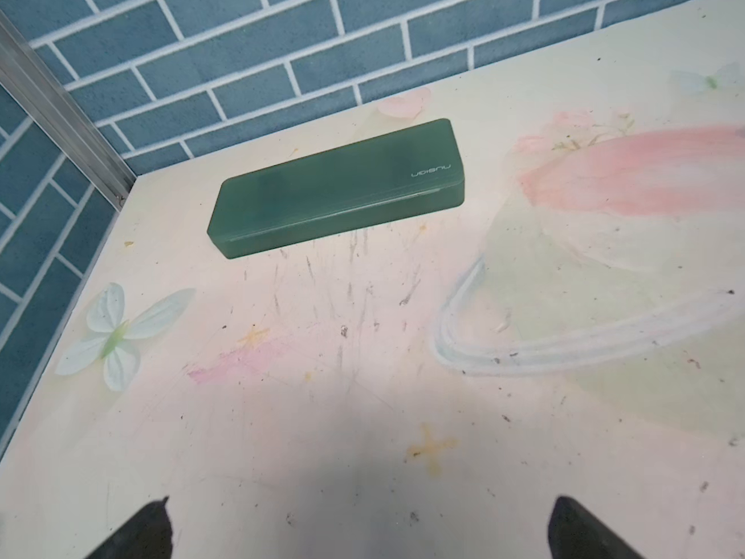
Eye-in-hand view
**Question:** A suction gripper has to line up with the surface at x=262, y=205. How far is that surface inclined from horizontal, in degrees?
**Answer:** 6

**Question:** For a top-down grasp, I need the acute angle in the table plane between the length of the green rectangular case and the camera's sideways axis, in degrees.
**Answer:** 2

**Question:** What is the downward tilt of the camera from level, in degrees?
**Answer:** 48

